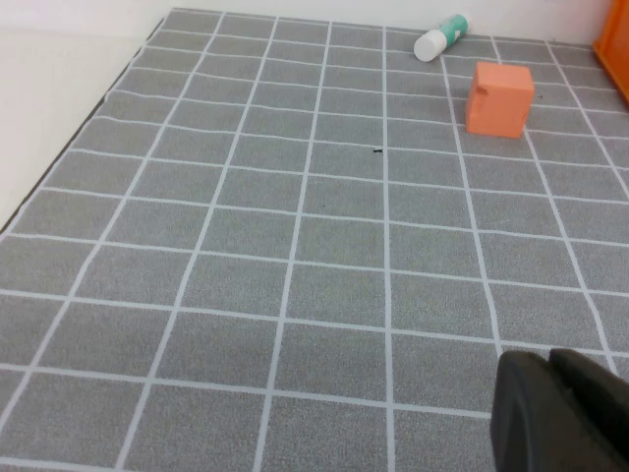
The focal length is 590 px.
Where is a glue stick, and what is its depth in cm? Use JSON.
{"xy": [433, 43], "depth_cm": 50.0}
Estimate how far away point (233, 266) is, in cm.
30.5
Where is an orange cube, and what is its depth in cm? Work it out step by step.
Position in the image: (501, 92)
Opposite edges: (495, 134), (504, 65)
Size in pixels = √((504 − 495)² + (134 − 65)²) = 70 px
Actual size ≈ 4.8 cm
Distance from the camera = focal length × actual size / size in pixels = 590 × 4.8 / 70 = 40.5 cm
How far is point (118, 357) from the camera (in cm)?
25.7
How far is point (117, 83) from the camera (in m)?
0.45
